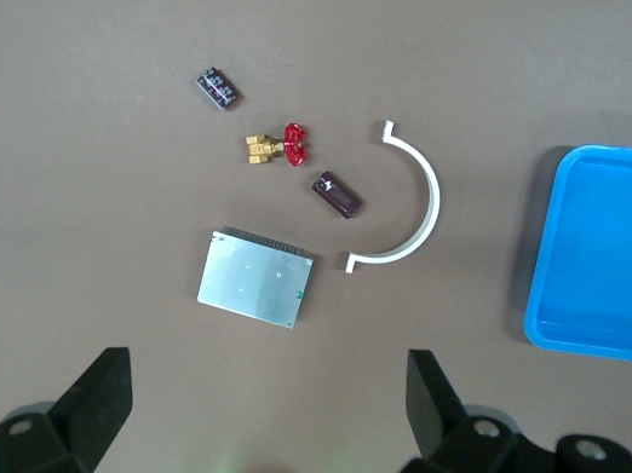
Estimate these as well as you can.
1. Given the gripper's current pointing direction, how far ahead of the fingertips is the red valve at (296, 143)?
approx. 15.9 in
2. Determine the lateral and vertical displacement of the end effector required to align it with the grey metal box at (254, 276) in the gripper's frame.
1.8 in to the left, 3.0 in down
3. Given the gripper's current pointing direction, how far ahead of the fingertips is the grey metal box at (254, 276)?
approx. 16.8 in
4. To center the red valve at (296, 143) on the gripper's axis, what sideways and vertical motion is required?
0.3 in to the right, 3.6 in up
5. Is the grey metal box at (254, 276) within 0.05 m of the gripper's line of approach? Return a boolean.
false
